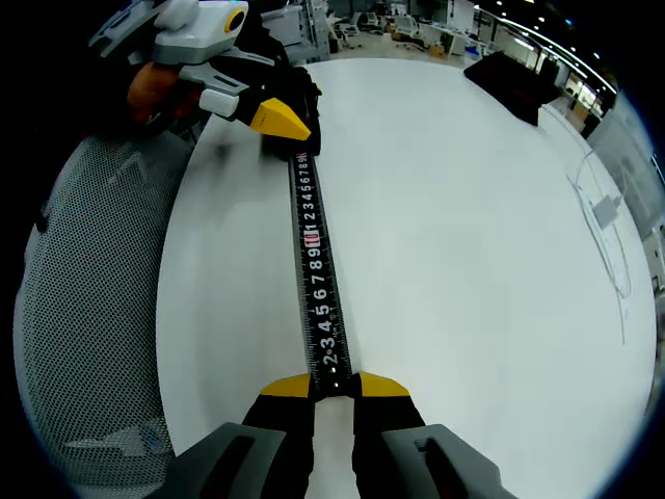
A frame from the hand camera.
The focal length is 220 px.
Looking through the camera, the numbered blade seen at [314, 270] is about 13 cm away.
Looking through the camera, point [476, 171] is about 18 cm away.
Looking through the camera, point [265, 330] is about 14 cm away.
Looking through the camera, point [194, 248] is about 17 cm away.
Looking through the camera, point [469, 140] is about 20 cm away.
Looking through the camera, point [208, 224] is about 18 cm away.
